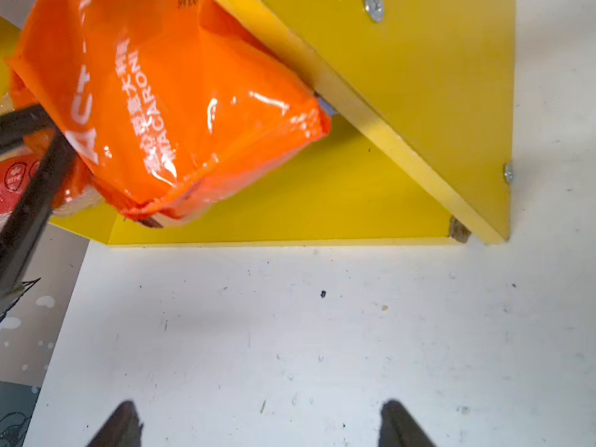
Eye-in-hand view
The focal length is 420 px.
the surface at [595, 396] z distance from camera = 191 millimeters
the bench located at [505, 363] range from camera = 216 millimeters
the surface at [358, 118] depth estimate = 151 millimeters
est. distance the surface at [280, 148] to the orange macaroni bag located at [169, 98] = 45 millimeters
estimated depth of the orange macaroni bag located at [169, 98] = 142 millimeters
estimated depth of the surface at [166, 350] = 402 millimeters
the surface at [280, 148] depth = 132 millimeters
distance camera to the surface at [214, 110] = 132 millimeters
